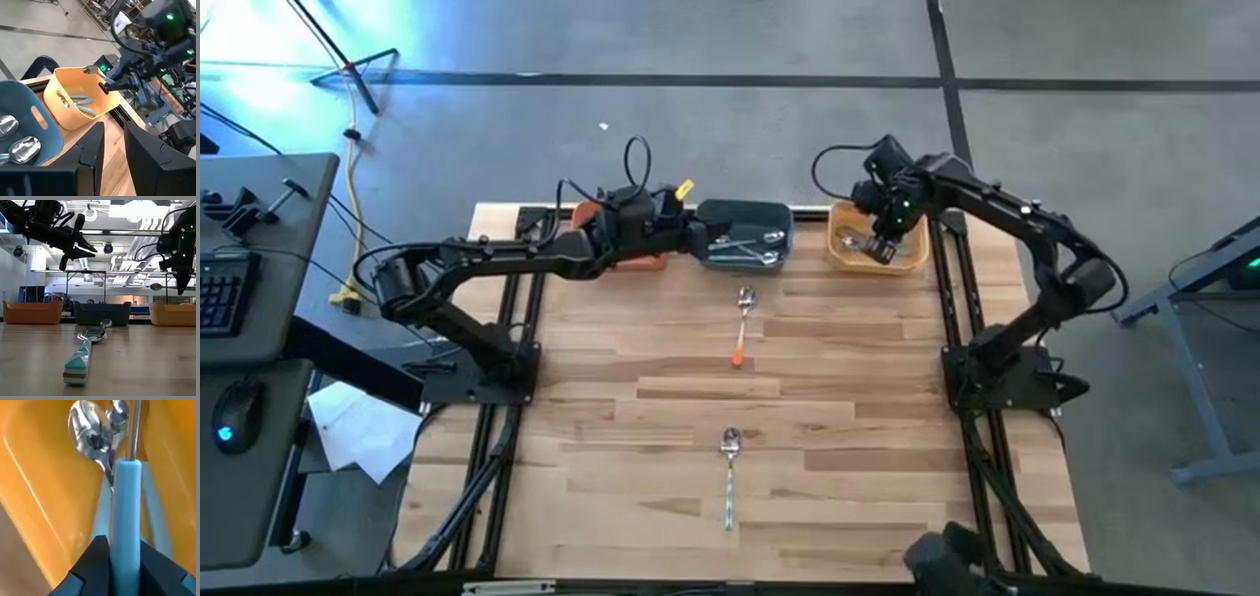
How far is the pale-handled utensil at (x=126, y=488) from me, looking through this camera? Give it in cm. 8.1
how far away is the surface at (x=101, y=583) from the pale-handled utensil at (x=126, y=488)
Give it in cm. 2.8
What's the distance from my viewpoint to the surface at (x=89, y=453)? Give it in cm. 20.0
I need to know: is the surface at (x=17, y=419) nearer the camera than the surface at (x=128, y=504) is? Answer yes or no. No
